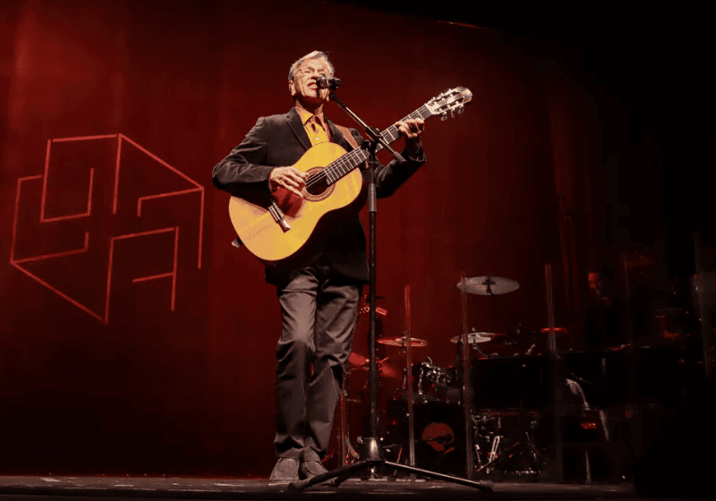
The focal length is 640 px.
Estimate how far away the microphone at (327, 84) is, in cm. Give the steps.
Edge pixels: (316, 79), (340, 85)
True span parallel to the image plane ≈ 8.7 cm
Span in the image = sqrt((340 - 316)^2 + (85 - 79)^2) = 25 px
Depth = focal length * true span / span in the image = 640 * 8.7 / 25 = 222.7 cm
